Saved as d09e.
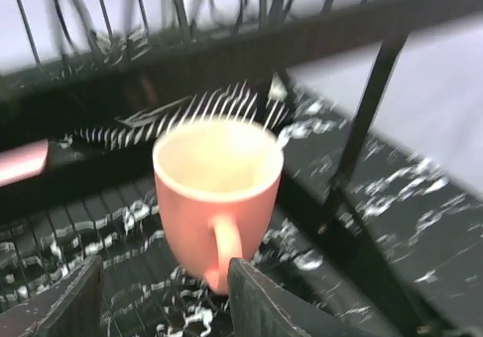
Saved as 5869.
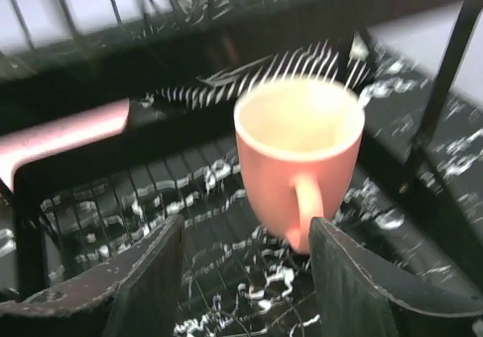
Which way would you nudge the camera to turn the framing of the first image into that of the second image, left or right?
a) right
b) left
b) left

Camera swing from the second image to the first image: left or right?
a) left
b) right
b) right

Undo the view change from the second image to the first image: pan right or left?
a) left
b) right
a) left

